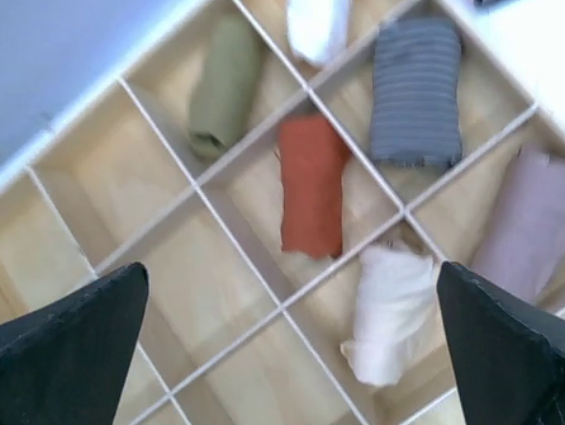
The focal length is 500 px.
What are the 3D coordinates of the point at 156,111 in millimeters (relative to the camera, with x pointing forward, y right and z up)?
(413, -103, 84)

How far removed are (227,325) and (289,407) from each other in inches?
3.18

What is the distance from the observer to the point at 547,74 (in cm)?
34.5

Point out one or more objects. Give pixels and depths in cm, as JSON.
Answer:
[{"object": "tray", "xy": [60, 248], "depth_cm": 46.0}, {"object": "underwear", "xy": [393, 310], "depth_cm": 31.9}]

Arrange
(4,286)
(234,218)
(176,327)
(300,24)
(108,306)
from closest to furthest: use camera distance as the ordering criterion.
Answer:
(108,306)
(300,24)
(234,218)
(176,327)
(4,286)

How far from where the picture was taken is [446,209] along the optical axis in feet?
1.184

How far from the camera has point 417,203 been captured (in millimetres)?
323

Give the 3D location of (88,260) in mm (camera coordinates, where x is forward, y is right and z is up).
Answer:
(404, -153, -37)

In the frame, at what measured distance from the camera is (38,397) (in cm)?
9.4

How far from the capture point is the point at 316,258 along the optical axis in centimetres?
35.1

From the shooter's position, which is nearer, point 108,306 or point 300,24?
point 108,306

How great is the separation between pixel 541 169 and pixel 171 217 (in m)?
0.271

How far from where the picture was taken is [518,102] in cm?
32.3

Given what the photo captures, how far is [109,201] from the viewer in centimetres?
44.8

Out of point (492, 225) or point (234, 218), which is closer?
point (492, 225)

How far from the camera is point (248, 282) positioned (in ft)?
1.328

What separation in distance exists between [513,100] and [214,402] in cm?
32.4
